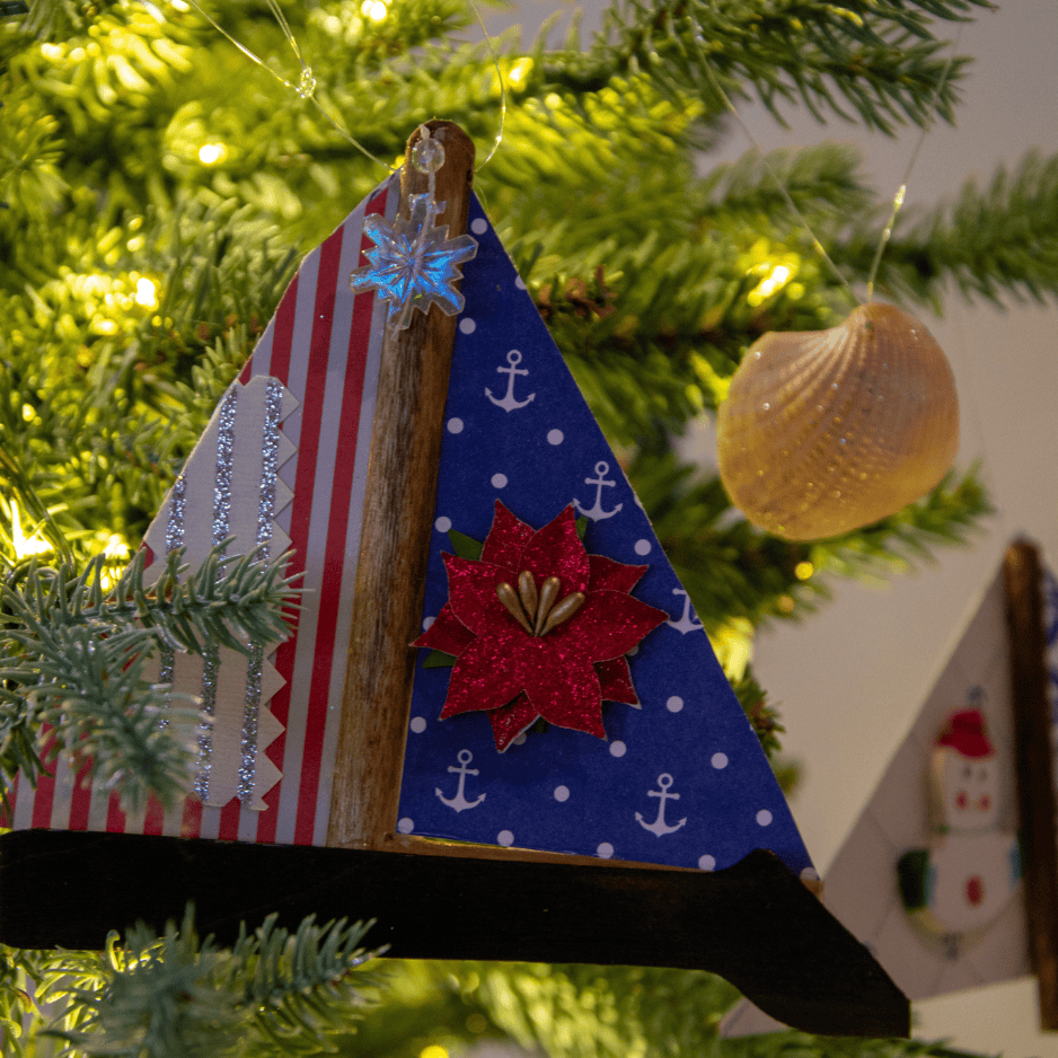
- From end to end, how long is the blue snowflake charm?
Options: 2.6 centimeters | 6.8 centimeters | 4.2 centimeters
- 2.6 centimeters
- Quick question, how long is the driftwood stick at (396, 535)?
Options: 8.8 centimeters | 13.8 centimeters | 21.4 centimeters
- 13.8 centimeters
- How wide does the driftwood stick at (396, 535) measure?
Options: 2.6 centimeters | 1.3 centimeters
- 1.3 centimeters
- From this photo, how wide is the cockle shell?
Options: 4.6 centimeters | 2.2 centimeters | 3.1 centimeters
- 4.6 centimeters
